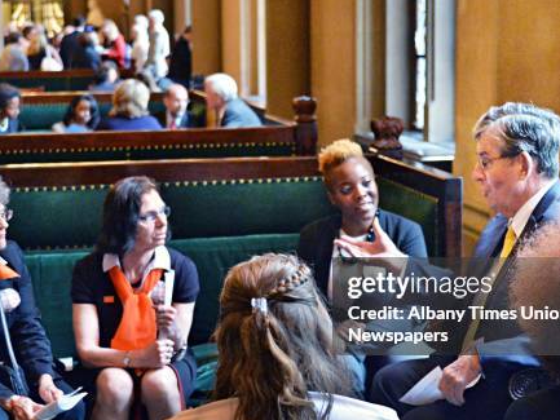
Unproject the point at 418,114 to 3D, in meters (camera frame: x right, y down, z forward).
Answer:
(1.06, -0.73, 10.16)

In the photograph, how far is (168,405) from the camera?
13.6ft

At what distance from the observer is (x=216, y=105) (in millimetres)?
9070

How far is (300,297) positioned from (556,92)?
157 inches

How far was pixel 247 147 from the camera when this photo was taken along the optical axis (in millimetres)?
7442

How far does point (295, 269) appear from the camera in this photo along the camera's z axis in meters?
2.39

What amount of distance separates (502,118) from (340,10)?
7133 millimetres

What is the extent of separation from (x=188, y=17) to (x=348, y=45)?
12413 mm

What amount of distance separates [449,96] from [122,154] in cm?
279

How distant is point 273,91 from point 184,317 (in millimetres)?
8004

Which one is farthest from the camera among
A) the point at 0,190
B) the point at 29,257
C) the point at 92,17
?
the point at 92,17

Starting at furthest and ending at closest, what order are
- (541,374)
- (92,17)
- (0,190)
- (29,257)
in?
(92,17) > (29,257) > (0,190) > (541,374)

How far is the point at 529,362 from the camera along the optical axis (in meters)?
3.20

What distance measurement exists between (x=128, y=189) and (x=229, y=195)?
121 centimetres

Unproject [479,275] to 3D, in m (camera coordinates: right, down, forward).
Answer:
(0.55, 0.18, 3.65)

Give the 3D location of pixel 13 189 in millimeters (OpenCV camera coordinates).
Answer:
(-1061, -82, 5279)

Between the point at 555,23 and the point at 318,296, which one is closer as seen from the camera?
the point at 318,296

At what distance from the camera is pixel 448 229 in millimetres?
4974

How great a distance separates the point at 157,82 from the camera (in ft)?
46.1

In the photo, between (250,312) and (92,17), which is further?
(92,17)

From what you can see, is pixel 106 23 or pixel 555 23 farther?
pixel 106 23

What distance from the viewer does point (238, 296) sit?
2361 millimetres

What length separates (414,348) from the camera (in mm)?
3610
